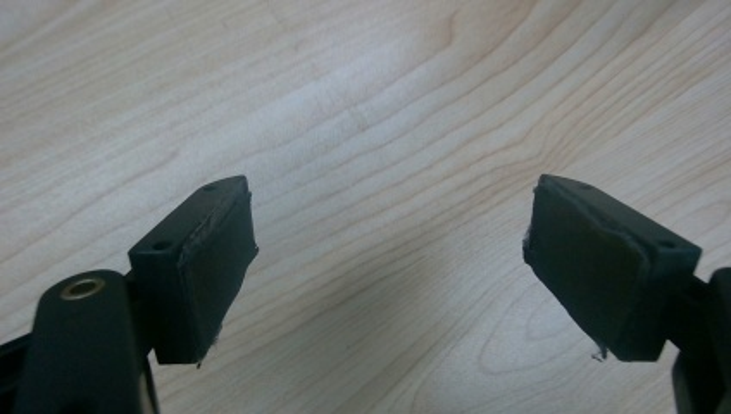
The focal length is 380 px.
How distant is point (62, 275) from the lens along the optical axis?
0.443 feet

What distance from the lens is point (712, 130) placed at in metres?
0.16

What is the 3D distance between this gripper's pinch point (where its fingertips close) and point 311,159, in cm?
5.1

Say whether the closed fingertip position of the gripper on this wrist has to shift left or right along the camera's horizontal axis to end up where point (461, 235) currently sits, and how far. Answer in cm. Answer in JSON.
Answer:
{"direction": "right", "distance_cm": 3.2}

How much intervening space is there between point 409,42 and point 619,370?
0.505 feet

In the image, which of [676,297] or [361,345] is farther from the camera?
[361,345]

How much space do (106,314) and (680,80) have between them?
8.86 inches

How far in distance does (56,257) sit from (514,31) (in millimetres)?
209

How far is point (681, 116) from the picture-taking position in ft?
0.53

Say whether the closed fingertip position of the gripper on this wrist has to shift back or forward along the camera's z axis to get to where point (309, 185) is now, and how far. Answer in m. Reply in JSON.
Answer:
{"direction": "forward", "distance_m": 0.039}

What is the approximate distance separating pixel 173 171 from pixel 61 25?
3.40 inches

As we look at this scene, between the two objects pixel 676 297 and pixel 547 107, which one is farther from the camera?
pixel 547 107

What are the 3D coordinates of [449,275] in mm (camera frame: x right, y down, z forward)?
(31, 25, 140)

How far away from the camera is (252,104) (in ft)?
0.51

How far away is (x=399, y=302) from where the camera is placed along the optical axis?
137 millimetres

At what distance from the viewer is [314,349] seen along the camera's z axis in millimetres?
132

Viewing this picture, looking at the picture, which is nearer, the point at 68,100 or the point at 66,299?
the point at 66,299

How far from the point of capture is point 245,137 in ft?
0.49

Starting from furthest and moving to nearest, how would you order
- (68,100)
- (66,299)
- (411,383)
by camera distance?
1. (68,100)
2. (411,383)
3. (66,299)

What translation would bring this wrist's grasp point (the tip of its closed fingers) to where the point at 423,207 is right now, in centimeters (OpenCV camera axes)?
(1.8, 0.5, 3.9)

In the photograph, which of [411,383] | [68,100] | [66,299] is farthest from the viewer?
[68,100]

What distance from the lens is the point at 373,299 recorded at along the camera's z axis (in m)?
0.14

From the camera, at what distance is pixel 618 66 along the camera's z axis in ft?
0.55

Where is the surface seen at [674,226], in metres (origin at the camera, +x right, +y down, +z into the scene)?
(0.124, 0.008, 0.149)

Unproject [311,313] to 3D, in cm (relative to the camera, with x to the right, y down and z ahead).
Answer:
(-2.0, 3.8, 13.5)

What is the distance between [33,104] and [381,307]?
16.1 centimetres

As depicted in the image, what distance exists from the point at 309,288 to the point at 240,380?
0.126 ft
